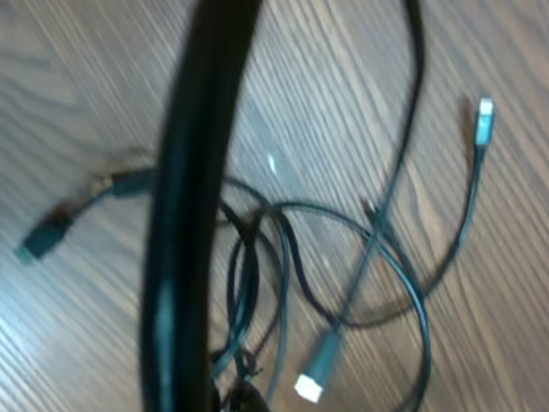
[request] Depth-wise, how much farther is point 533,118 than point 147,135?
[reply] I'd say 6.2 cm.
[request] Point 499,293 — depth?
[reply] Its depth is about 39.8 cm.
[request] what is distance of point 24,354 to the camera
[reply] Its depth is about 32.0 cm.
[request] So how far away from us is point 257,360 in this picture?
[reply] Its depth is about 36.2 cm.
[request] Not the pixel distance, the real one: how far is point 147,135 from point 353,13?
[reply] I'd say 14.7 cm.
[request] Tell me the distance between the camera and point 353,13.
[reply] Somewhere near 32.7 cm.
